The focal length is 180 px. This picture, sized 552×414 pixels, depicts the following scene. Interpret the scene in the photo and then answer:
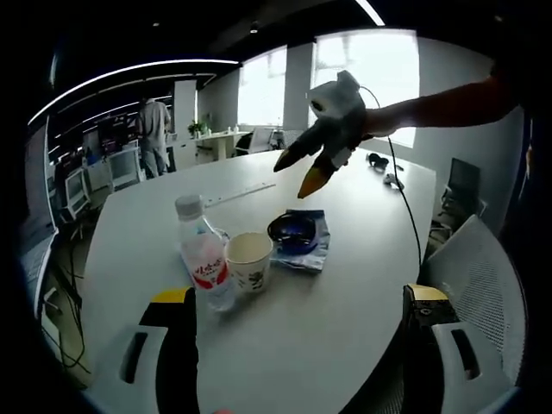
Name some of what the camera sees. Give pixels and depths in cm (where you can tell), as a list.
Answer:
- clear water bottle (200, 263)
- black cable coil (292, 230)
- blue-printed packet (306, 244): 36.9 cm
- ruler (237, 193): 61.6 cm
- white table (345, 285): 29.2 cm
- paper cup (248, 260)

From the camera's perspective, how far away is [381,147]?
220.4 cm

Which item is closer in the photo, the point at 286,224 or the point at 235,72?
the point at 286,224

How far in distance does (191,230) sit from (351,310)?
25.1 centimetres

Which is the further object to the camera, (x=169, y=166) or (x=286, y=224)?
(x=169, y=166)

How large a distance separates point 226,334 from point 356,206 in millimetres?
507

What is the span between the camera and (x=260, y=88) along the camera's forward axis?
3330mm

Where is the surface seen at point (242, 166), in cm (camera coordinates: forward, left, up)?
(92.7, 27.1, 24.0)

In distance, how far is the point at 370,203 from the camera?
1.957 feet

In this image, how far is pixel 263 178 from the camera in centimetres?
76.1

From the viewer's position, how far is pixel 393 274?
0.308 m

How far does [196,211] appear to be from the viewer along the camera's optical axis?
0.548ft

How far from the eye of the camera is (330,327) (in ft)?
0.724

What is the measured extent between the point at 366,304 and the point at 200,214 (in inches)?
10.79

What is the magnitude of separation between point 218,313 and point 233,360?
8.1 cm

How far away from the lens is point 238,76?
3.622 metres

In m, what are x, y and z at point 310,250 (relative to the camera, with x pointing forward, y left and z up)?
(0.367, -0.035, -0.078)

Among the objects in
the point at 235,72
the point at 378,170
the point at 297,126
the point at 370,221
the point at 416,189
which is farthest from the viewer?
the point at 235,72
